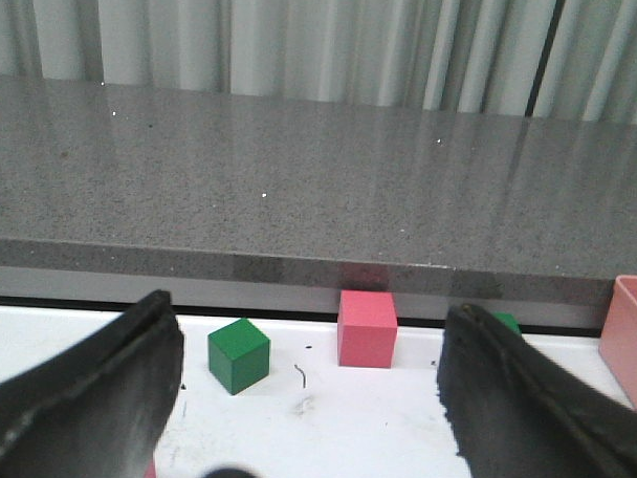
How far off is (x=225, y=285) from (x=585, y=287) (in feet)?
1.40

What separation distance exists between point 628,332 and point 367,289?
28.9 centimetres

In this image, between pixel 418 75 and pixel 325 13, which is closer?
pixel 325 13

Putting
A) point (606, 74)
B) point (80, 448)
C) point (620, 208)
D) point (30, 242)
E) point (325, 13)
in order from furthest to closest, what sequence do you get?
point (606, 74) > point (325, 13) > point (620, 208) > point (30, 242) > point (80, 448)

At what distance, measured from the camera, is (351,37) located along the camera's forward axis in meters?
1.09

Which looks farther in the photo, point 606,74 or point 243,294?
point 606,74

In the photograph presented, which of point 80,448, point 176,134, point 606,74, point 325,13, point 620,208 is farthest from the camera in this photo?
point 606,74

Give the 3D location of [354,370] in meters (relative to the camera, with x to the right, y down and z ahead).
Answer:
(0.041, 0.147, 0.586)

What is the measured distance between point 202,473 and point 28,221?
37.0 cm

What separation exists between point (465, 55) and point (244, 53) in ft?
1.59

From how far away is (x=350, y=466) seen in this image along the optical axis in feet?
1.59

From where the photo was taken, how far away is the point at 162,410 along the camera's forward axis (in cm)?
10.5

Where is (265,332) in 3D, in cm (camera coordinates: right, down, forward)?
(-6.4, 11.3, 62.6)

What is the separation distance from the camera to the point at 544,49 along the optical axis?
110.6 cm

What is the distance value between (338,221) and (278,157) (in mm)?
222

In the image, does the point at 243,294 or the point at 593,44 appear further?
the point at 593,44

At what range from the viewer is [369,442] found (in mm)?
507

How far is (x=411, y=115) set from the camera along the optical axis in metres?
1.09

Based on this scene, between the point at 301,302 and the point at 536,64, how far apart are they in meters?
0.82

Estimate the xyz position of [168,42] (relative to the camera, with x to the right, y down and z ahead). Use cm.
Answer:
(-32.6, -42.7, 110.6)

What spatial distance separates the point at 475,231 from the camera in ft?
2.23

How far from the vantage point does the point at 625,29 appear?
105.8 cm

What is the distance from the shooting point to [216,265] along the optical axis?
0.61m
